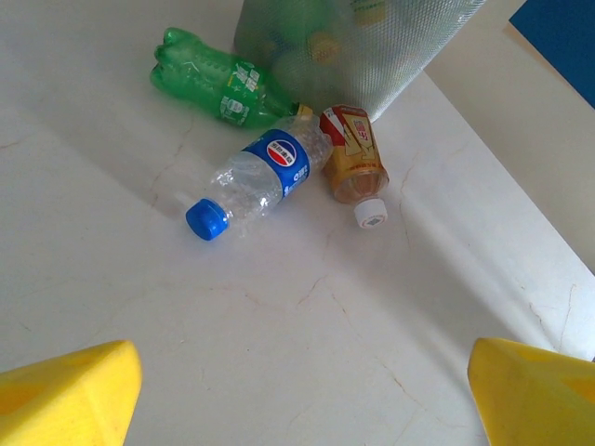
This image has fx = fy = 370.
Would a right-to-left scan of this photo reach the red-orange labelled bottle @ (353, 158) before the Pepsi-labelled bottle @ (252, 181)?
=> yes
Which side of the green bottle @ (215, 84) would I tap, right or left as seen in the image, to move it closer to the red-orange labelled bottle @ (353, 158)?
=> left
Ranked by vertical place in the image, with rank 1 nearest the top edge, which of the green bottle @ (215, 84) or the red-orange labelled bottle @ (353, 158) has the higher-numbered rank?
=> the red-orange labelled bottle
